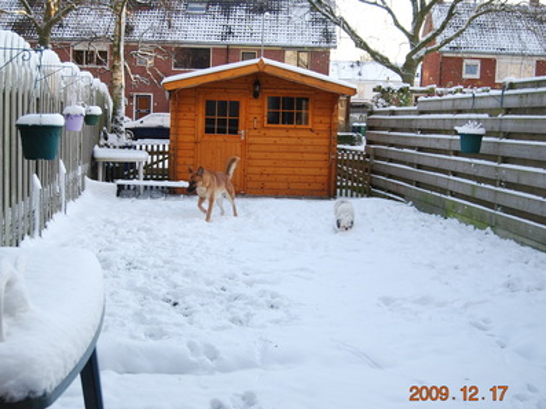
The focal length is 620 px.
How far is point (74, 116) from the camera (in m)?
8.008
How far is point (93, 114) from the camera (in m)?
9.891
